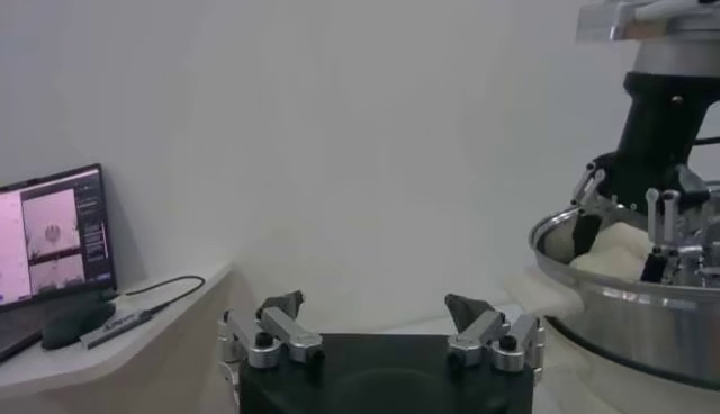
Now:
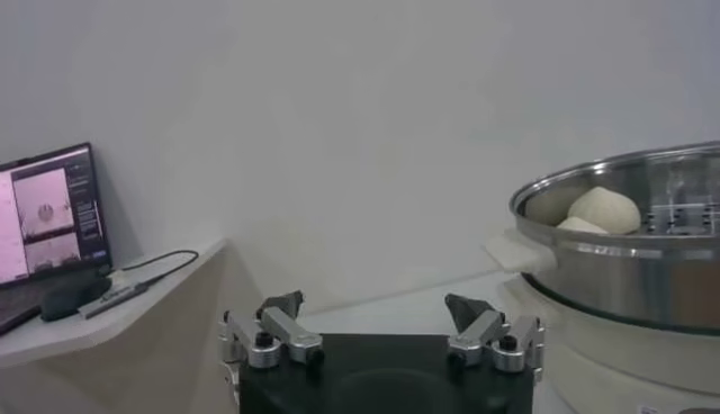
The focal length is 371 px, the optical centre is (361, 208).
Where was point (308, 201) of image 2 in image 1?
[317, 227]
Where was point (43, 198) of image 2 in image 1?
[50, 218]
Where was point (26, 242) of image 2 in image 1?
[31, 262]
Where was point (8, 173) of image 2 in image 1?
[17, 193]
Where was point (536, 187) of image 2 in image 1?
[555, 220]
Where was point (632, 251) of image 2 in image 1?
[664, 300]
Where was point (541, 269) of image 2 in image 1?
[567, 313]
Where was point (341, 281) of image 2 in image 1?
[349, 309]
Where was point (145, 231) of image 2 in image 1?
[151, 253]
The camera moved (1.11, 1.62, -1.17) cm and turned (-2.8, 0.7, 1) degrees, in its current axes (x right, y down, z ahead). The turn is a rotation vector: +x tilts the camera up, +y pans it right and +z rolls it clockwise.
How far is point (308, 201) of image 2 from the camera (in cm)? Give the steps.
Match in image 1: (317, 227)
Lens distortion: small
Without the rotation = (317, 227) rotated by (2.8, -0.7, -1) degrees = (313, 210)
Disparity in y = 210 - 201 = 9 px, too small to triangulate
Estimated depth ~ 73.2 cm
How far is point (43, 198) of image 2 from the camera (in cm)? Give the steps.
Match in image 1: (50, 218)
Lens distortion: small
Without the rotation = (50, 218) rotated by (2.8, -0.7, -1) degrees = (42, 205)
Disparity in y = 205 - 198 = 7 px, too small to triangulate
Estimated depth ~ 73.3 cm
